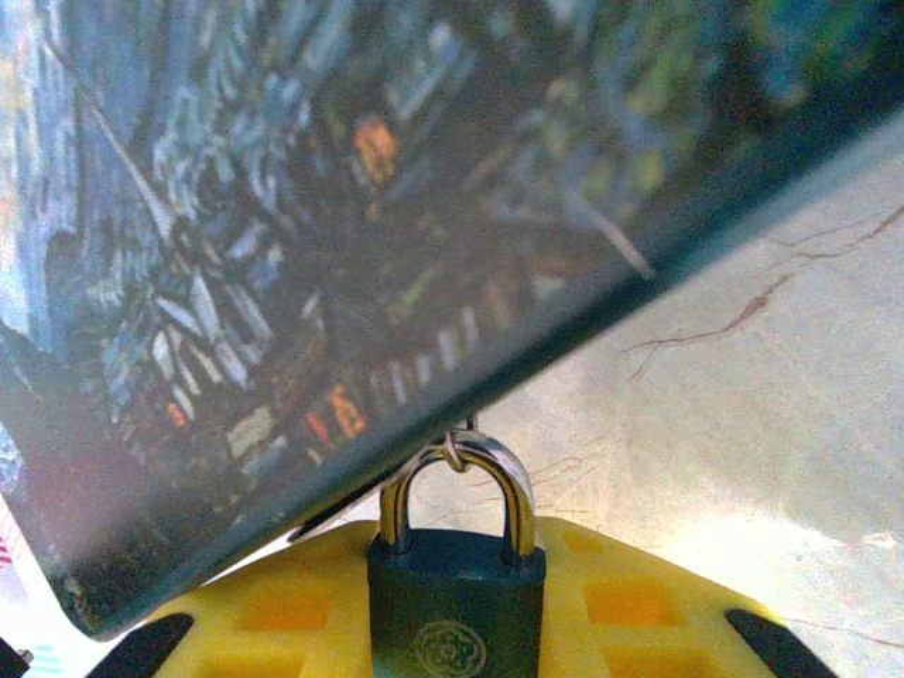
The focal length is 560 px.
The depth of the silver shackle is 7.4 centimeters.
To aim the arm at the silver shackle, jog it 0.3 centimeters right and 2.6 centimeters up.
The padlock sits 2.0 centimeters from the gripper's fingertips.
